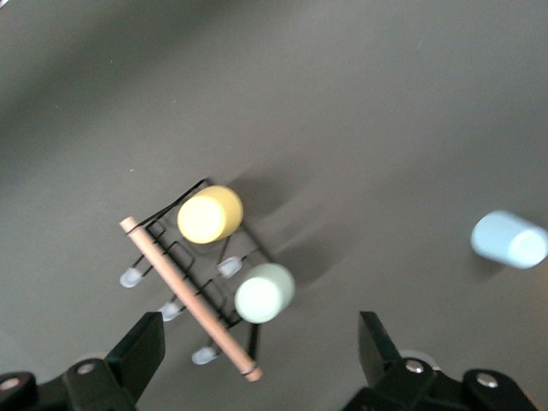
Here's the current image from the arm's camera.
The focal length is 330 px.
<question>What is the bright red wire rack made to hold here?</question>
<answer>The rack is black, not red; it holds cups.</answer>
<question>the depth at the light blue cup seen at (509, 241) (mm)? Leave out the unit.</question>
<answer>482</answer>
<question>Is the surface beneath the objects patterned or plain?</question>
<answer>Plain, with a few tiny specks</answer>
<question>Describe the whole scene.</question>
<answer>A black wire rack with a wooden bar stands on a plain grey surface, with a yellow cup and a pale green cup on it. A light blue cup lies apart from the rack. Dark gripper fingers show along the bottom edge.</answer>
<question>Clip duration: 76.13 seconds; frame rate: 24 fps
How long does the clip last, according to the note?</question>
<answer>The clip lasts 76.13 seconds.</answer>
